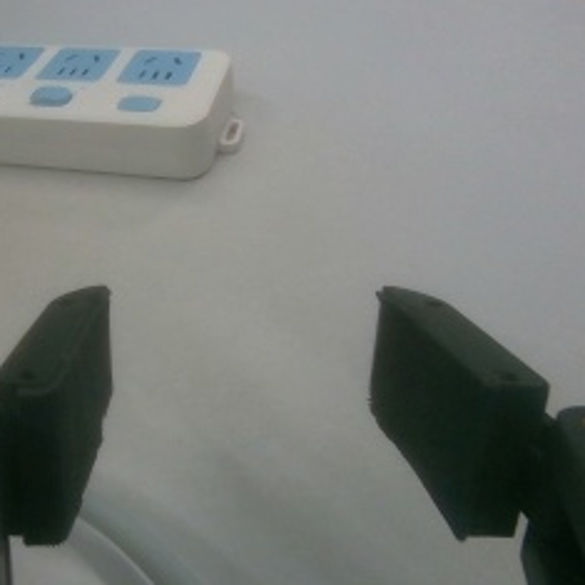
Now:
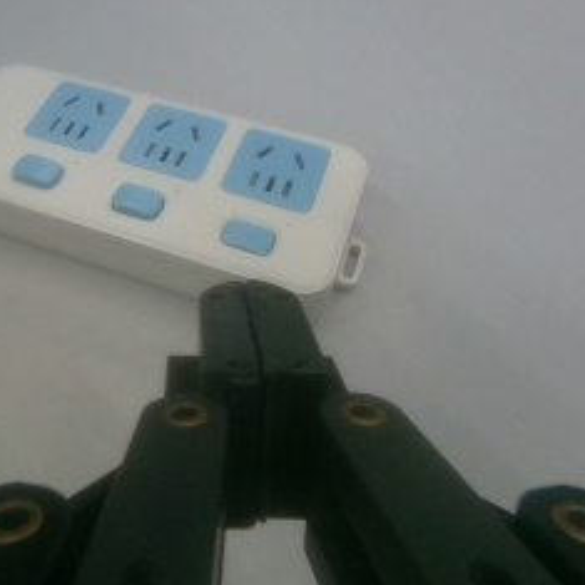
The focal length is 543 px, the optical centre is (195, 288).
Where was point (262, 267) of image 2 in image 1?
[151, 117]
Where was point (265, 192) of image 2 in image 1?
[151, 79]
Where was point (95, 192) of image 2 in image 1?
[18, 98]
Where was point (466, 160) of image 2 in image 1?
[321, 71]
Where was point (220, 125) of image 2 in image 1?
[116, 52]
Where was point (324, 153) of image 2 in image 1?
[196, 54]
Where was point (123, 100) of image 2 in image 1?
[39, 49]
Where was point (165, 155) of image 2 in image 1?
[73, 71]
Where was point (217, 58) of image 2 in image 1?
[121, 42]
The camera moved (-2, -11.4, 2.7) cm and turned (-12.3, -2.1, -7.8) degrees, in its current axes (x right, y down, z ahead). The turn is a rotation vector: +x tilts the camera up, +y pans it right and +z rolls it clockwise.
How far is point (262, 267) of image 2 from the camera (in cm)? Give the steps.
In image 1: (151, 117)
Lens distortion: small
Corrected for the turn = (151, 117) rotated by (12.3, 2.1, 7.8) degrees = (202, -26)
Shift in y = -26 - 267 = -293 px
Pixels from centre = -26 - 288 = -314 px
Depth = (focal length * move down - pixels from centre * move ahead) / shift = (543 * (-11.4) - (-314) * 2.7) / (-293) = (-6190.2 - (-847.8)) / (-293) = -5342.4 / (-293) = 18.2 cm
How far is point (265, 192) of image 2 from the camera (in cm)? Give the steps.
In image 1: (151, 79)
Lens distortion: small
Corrected for the turn = (151, 79) rotated by (12.3, 2.1, 7.8) degrees = (208, -72)
Shift in y = -72 - 192 = -264 px
Pixels from centre = -72 - 288 = -360 px
Depth = (focal length * move down - pixels from centre * move ahead) / shift = (543 * (-11.4) - (-360) * 2.7) / (-264) = (-6190.2 - (-972)) / (-264) = -5218.2 / (-264) = 19.8 cm
